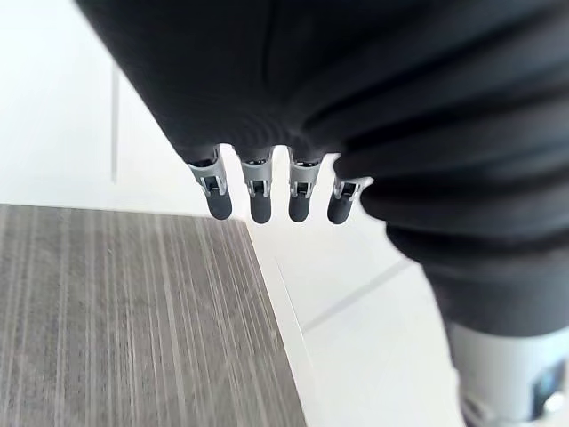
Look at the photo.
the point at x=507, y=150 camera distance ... 0.05 m
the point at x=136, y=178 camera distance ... 0.65 m
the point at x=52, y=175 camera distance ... 0.57 m
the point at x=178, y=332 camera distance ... 0.59 m
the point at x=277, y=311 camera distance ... 0.73 m
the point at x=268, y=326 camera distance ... 0.69 m
